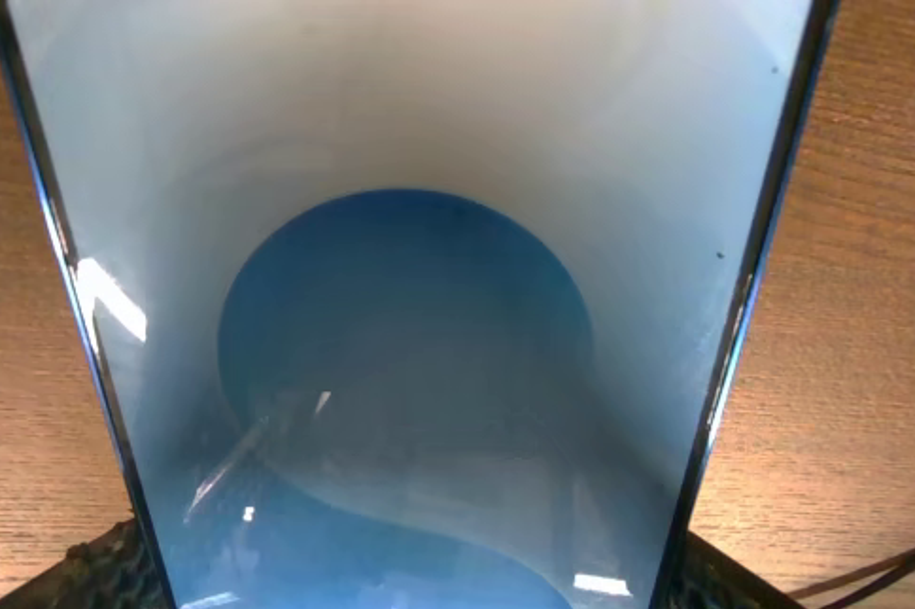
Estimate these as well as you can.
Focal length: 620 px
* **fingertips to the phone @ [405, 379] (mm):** 38
